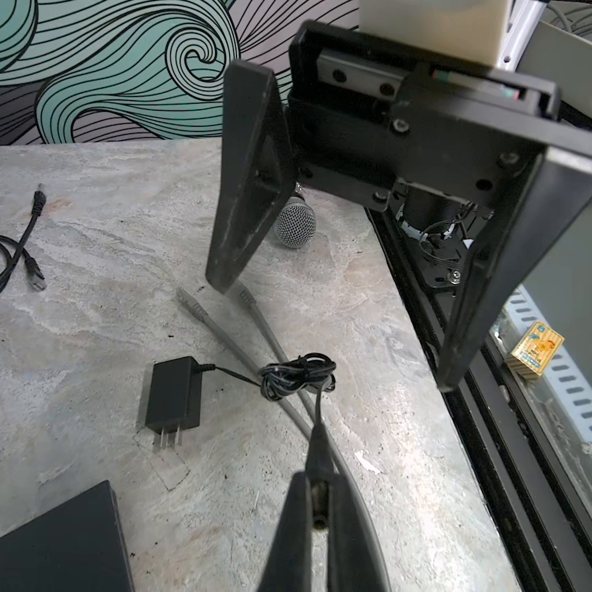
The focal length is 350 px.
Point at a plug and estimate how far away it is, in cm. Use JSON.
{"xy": [177, 377], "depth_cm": 29.1}
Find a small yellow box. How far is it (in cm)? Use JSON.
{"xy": [528, 360], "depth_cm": 32.4}
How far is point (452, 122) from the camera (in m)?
0.122
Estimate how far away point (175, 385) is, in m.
0.288
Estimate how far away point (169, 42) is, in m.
0.534
